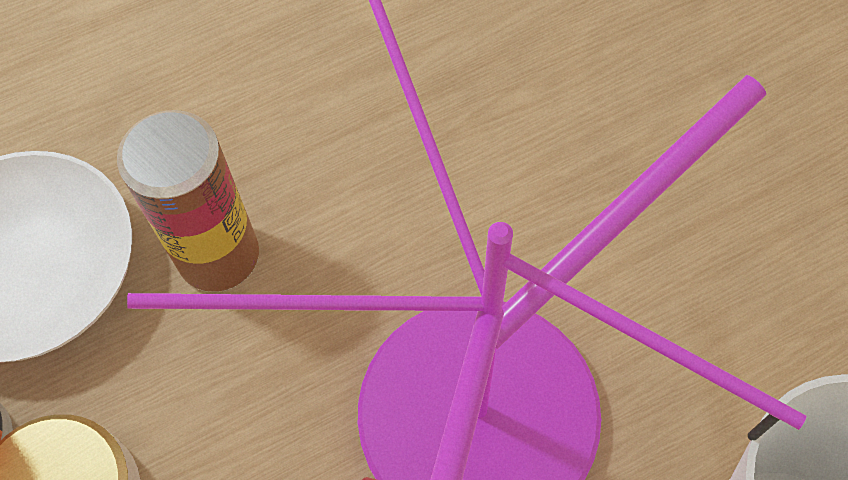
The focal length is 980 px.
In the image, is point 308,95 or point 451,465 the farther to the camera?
point 308,95

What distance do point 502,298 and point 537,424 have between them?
181mm

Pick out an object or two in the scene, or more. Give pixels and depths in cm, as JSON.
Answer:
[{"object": "can", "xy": [189, 198], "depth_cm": 50.8}]

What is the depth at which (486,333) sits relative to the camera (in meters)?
0.410

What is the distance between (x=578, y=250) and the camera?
1.478ft

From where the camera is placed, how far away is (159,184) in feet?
1.641

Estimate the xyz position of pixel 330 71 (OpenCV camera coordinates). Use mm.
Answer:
(-66, -118, 690)

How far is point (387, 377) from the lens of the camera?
22.79 inches

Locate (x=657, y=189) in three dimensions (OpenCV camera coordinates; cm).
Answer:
(10.7, -2.3, 44.9)

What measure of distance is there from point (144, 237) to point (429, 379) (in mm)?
211

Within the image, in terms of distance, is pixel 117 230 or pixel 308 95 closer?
pixel 117 230

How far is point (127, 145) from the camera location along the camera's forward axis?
510mm

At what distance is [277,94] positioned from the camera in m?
0.683

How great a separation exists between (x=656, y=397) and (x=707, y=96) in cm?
22.0

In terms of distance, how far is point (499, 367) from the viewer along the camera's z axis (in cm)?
58.0

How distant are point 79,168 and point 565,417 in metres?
0.339

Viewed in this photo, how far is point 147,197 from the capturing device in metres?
0.504

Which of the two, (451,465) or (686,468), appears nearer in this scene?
(451,465)
